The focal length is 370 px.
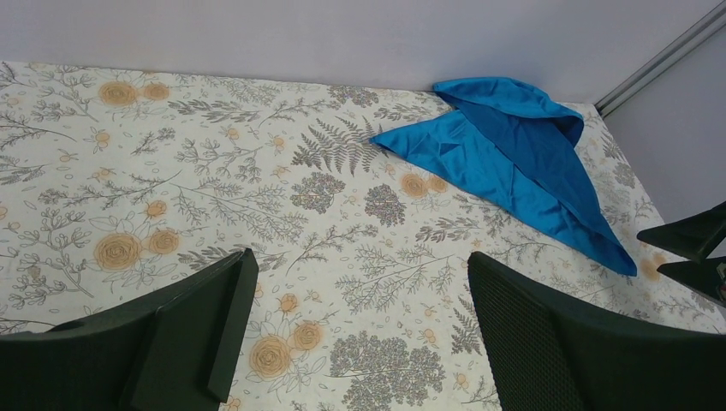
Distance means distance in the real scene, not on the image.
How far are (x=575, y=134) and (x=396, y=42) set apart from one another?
37.3cm

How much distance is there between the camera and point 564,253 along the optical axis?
554 mm

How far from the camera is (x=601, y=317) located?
0.08 m

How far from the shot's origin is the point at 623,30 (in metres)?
0.61

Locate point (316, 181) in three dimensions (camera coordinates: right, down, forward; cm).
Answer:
(-6.2, -3.5, 47.0)

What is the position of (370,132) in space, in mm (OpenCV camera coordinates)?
(8, -113, 539)

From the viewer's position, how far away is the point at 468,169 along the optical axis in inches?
22.07

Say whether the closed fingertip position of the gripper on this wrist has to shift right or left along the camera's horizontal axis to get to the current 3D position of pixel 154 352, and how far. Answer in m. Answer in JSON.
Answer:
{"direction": "left", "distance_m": 0.043}

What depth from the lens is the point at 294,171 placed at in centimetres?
46.6

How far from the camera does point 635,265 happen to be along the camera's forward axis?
0.57 m

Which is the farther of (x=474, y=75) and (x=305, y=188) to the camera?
(x=474, y=75)

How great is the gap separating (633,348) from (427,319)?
392 millimetres

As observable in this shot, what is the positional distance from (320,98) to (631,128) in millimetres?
674

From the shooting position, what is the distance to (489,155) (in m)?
0.60

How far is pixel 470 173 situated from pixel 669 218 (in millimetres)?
481

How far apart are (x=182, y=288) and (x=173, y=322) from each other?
16 millimetres

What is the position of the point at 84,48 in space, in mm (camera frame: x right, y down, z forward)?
(-323, -186, 420)

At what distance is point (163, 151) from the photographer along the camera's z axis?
42.2 cm

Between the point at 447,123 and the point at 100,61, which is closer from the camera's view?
the point at 100,61

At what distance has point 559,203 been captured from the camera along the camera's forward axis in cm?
59.5

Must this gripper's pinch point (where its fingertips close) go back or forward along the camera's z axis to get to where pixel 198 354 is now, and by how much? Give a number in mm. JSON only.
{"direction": "back", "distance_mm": 51}

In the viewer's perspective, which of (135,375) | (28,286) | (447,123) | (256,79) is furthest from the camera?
(447,123)

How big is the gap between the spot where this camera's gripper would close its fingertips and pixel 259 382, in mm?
263

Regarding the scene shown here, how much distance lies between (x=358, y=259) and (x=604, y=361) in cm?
37.9

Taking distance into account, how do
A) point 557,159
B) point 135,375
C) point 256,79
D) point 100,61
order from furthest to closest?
point 557,159
point 256,79
point 100,61
point 135,375

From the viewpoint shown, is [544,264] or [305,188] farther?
[544,264]

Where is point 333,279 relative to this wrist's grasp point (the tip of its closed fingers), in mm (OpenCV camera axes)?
(-33, 60, 268)
